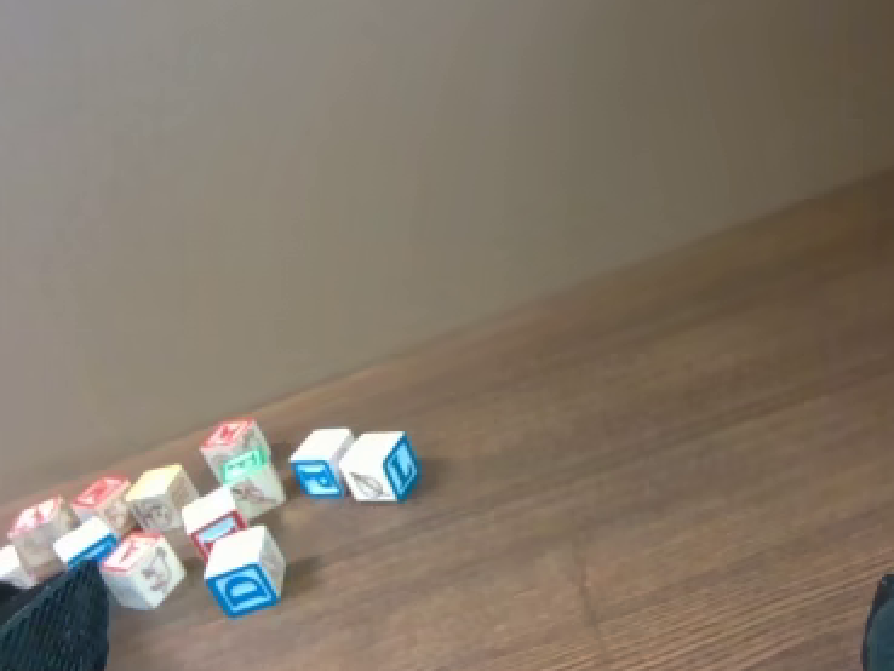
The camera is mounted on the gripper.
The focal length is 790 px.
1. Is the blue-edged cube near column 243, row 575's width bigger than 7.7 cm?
no
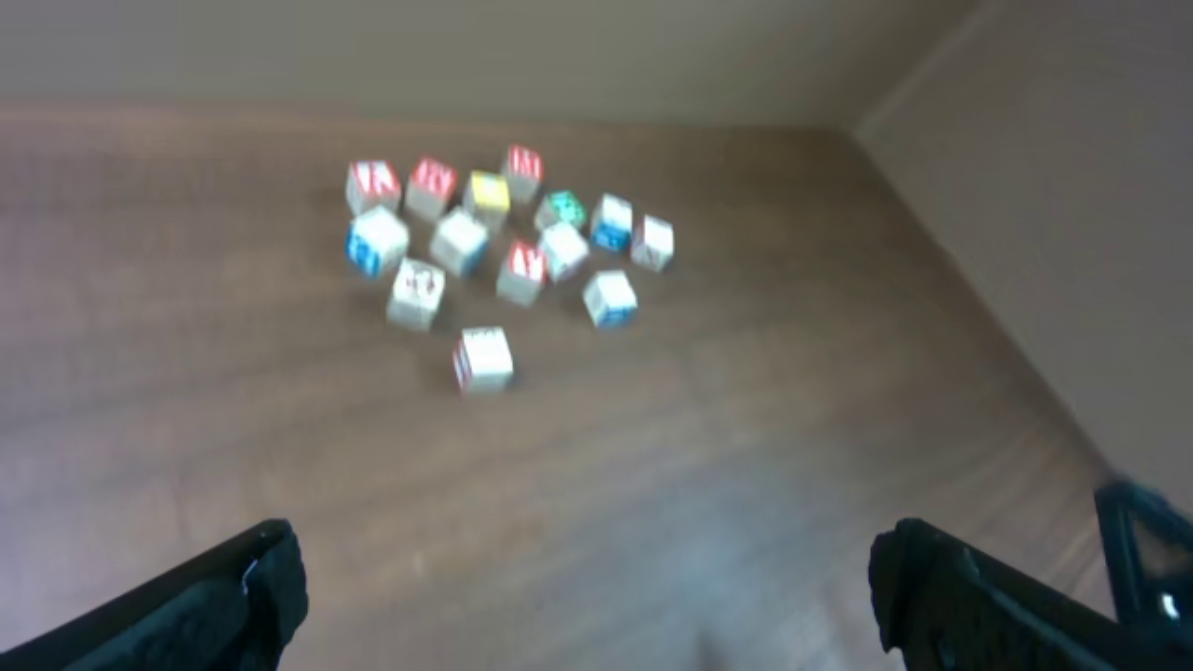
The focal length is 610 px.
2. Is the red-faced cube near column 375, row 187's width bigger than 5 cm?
no
